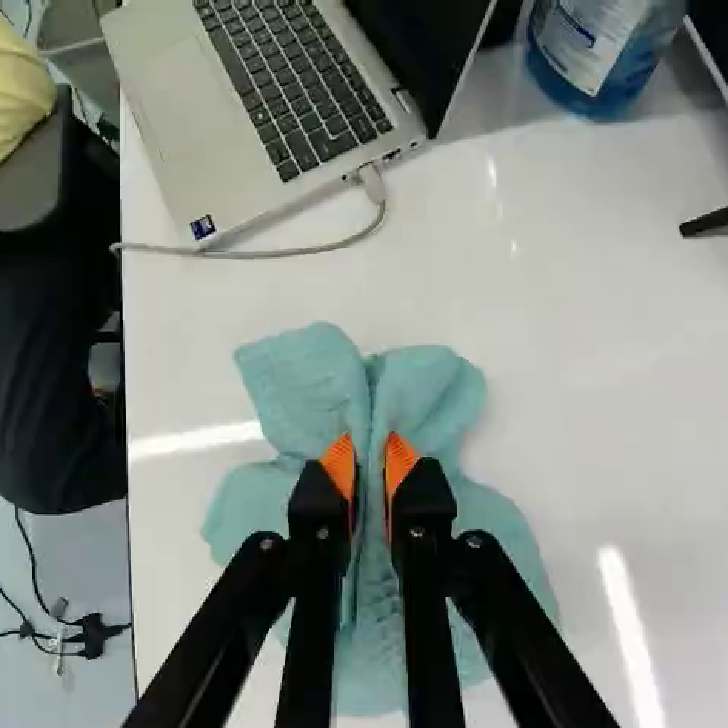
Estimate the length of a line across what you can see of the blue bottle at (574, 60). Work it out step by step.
Physical span ~ 9.7 cm
Edges: (528, 60), (659, 60)
Span in the image = 659 - 528 = 131 px
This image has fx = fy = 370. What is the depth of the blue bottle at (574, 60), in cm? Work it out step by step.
Depth = focal length * physical span / span in the image = 370 * 9.7 / 131 = 27.4 cm
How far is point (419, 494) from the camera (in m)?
0.138
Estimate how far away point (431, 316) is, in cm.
27.7
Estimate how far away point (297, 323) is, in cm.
28.5
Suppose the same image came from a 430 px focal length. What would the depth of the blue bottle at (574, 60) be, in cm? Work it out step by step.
Depth = focal length * physical span / span in the image = 430 * 9.7 / 131 = 31.8 cm
